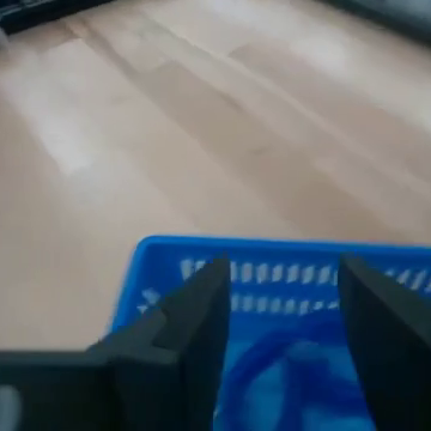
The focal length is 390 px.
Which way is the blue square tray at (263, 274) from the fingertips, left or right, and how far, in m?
0.004 m left
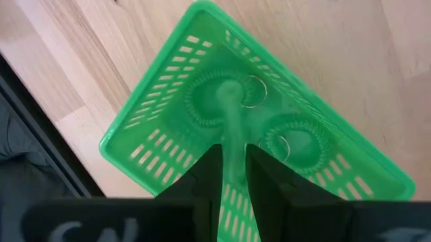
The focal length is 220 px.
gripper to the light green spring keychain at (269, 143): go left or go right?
right
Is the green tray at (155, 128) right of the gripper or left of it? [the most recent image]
left
